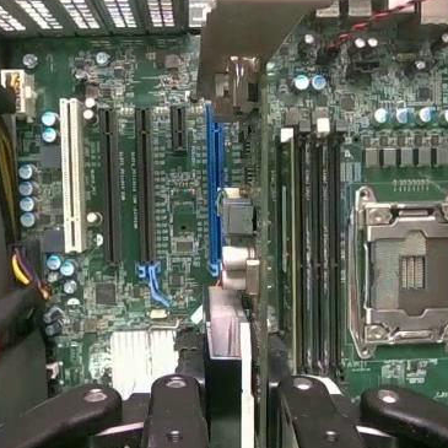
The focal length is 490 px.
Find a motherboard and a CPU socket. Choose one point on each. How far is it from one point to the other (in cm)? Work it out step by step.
Motherboard: pixel (411, 284), depth: about 28.6 cm
CPU socket: pixel (411, 251), depth: about 28.4 cm
Offset in the image plane: about 2.0 cm
Depth offset = 28.6 - 28.4 = 0.2 cm
Distance = sqrt(offset in the image plane^2 + depth offset^2) = sqrt(2.0^2 + 0.2^2) = 2.0 cm
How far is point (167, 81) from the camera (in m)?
0.280
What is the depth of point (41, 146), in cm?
27.5
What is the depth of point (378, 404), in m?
0.101
